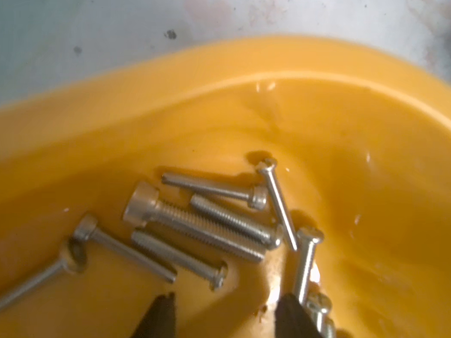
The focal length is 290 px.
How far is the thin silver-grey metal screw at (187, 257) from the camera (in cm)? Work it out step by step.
Actual size ≈ 3.1 cm
Edges: (141, 230), (224, 279)
Size in pixels = √((224 - 141)² + (279 - 230)²) = 96 px
Distance = focal length × actual size / size in pixels = 290 × 3.1 / 96 = 9.4 cm
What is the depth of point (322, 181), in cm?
9.8
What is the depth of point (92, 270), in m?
0.09
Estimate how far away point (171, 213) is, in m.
0.09
